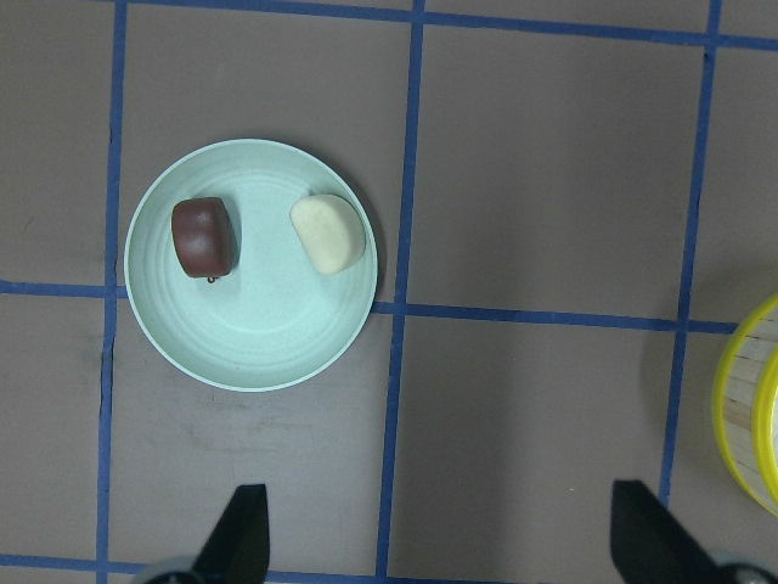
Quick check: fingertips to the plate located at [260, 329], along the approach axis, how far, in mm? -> approximately 315 millimeters
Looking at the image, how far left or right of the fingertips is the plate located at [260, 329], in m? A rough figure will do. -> left: 0.12 meters
